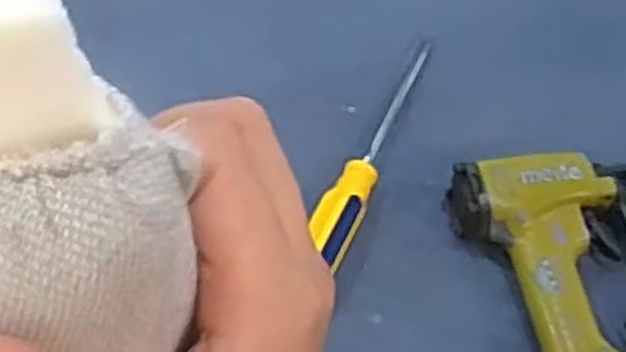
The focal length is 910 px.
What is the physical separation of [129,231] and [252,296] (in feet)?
0.165

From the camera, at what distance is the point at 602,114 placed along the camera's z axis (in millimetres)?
691

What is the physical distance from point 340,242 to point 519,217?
119mm

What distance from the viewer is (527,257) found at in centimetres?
58.8

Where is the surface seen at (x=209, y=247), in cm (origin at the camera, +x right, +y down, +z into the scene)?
(-2.6, 1.8, 22.3)

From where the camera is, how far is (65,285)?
0.177 m

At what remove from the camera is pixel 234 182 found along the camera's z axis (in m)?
0.220

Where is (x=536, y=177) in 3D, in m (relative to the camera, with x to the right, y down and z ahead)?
(0.149, 0.001, 0.608)

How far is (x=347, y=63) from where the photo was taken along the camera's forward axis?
722 mm

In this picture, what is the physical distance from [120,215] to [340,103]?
53.0cm

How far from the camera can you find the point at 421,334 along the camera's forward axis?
0.584m

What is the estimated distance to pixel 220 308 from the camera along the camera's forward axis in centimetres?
22.2

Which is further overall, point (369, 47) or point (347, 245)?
point (369, 47)

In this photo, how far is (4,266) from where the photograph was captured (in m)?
0.174

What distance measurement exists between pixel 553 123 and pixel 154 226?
55.0 cm

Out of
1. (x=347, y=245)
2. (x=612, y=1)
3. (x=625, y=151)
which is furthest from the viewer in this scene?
(x=612, y=1)

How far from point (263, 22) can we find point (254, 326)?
55.3cm

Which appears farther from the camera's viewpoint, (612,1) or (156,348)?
(612,1)

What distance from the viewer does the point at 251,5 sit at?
0.755 m

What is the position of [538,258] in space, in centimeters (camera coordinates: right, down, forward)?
(14.5, 5.3, 58.6)

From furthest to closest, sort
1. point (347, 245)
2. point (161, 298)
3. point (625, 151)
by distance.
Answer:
point (625, 151), point (347, 245), point (161, 298)

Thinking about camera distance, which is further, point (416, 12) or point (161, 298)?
point (416, 12)

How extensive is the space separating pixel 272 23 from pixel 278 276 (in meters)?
0.548
